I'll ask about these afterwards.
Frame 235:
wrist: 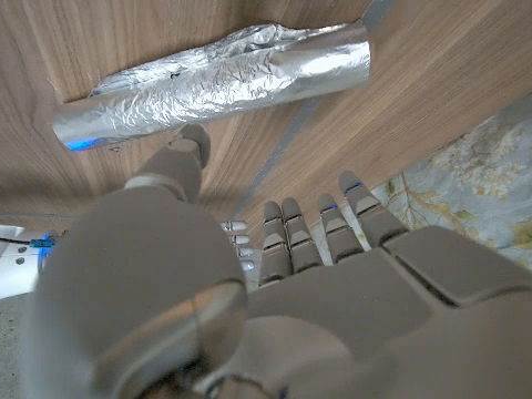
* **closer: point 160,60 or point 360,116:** point 160,60
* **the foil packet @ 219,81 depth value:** 22 centimetres
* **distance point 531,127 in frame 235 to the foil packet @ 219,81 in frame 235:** 37 centimetres
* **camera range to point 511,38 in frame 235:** 24 centimetres
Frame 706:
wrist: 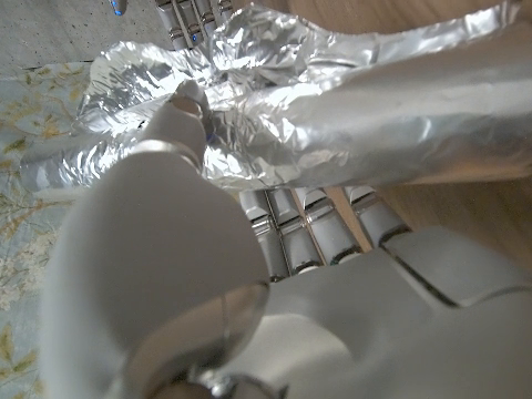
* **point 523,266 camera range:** 11 centimetres
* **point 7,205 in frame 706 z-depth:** 50 centimetres
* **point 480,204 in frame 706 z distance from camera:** 12 centimetres
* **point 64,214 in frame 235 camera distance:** 50 centimetres
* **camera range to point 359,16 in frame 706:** 20 centimetres
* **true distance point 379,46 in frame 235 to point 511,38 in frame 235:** 13 centimetres
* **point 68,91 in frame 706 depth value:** 70 centimetres
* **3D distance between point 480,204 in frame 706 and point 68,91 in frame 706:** 90 centimetres
